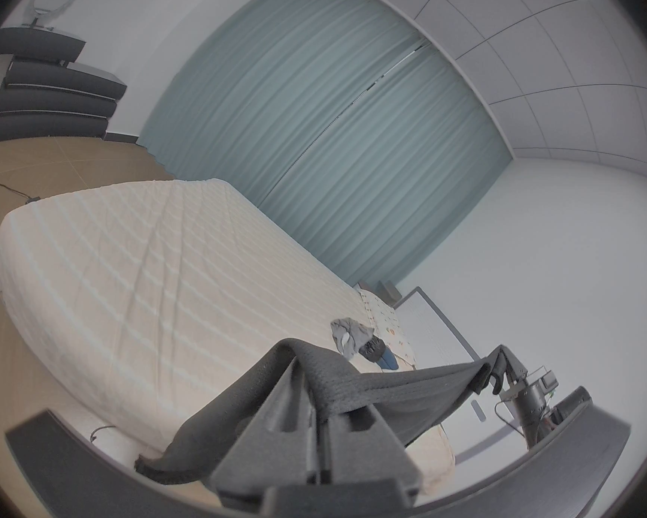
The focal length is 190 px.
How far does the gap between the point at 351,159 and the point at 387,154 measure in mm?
361

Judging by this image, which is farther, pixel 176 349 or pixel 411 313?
pixel 411 313

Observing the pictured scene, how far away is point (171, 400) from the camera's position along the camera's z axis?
9.97 inches

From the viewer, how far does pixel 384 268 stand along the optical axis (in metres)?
2.11

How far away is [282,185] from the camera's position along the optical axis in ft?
5.65

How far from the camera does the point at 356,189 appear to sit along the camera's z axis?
69.84 inches

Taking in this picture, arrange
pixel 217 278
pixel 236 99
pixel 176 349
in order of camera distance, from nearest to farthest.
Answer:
pixel 176 349
pixel 217 278
pixel 236 99

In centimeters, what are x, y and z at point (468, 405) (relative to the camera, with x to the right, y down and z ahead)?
(87.2, 86.9, 82.2)

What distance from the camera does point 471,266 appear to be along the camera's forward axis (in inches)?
59.13

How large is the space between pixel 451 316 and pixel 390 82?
85.03 inches

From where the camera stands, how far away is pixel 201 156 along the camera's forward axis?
61.03 inches

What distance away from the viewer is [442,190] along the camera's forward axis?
180.1 cm

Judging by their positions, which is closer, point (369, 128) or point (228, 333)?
point (228, 333)

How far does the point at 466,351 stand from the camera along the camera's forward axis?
1080mm

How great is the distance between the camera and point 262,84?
4.405 ft

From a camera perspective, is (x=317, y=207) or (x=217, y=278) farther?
(x=317, y=207)

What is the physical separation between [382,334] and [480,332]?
2.339 feet

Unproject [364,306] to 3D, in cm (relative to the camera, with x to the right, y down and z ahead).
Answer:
(35.2, 40.5, 161.0)

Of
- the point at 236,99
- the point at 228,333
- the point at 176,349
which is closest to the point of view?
the point at 176,349

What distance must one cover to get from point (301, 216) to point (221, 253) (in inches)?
47.65

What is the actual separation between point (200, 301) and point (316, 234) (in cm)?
150.9

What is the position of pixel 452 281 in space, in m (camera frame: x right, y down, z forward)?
(1.179, 0.209, 1.585)

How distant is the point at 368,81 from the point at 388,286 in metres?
2.11
